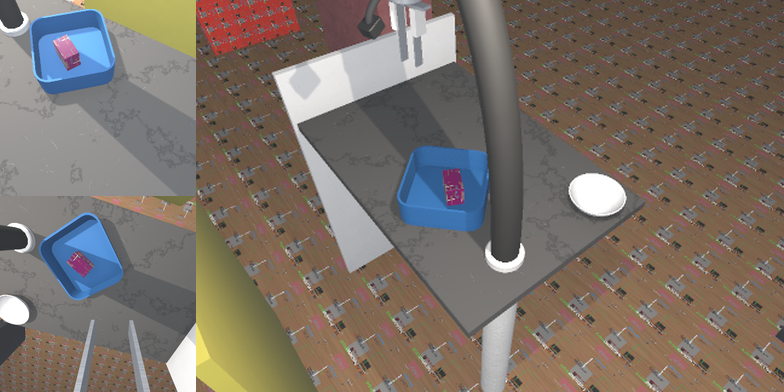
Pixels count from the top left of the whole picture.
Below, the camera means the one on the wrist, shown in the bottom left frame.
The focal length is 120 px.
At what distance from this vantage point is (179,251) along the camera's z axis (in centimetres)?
37.0

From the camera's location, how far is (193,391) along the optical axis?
400mm

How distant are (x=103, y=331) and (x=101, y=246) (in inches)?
14.29

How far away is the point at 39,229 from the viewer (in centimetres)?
41.4

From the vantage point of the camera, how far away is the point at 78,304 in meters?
0.508

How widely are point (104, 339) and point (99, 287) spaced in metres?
0.287

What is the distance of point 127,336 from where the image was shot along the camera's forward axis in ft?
1.775

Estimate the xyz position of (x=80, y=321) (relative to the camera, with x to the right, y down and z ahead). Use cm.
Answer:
(-7.7, 12.6, 54.2)

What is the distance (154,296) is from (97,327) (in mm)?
286

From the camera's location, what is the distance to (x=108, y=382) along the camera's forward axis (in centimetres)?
199.1

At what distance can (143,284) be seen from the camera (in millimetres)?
432

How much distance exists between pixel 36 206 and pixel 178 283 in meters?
0.542

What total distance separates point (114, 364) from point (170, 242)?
75.47 inches

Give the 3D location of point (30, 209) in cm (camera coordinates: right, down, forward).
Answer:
(-21.0, -26.5, 39.5)

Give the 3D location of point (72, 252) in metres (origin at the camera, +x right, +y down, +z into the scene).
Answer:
(-0.086, -0.143, 0.424)

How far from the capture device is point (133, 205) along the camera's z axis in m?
0.989

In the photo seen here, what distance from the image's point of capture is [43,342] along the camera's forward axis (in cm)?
179.6
